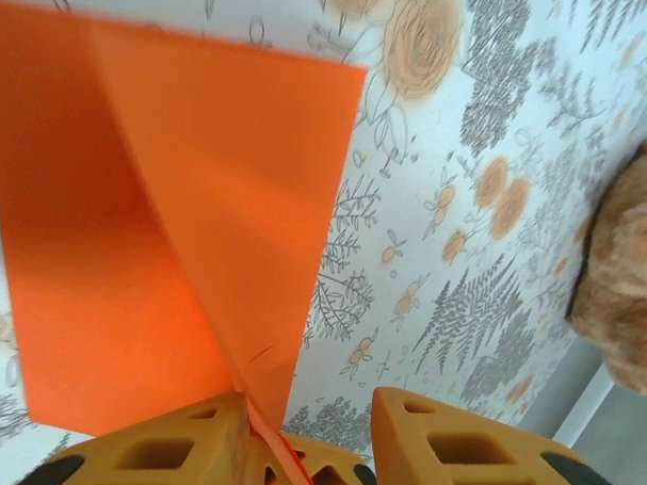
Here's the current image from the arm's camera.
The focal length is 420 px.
From the hand camera's perspective, the thin bright orange paper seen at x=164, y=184 is offset from the gripper centerline by 4.3 cm up.
Projected onto the approach axis, the distance from the fingertips to the thin bright orange paper comes to 3.0 cm.
The side-to-side move that centers the gripper on the thin bright orange paper is 3.6 cm left.
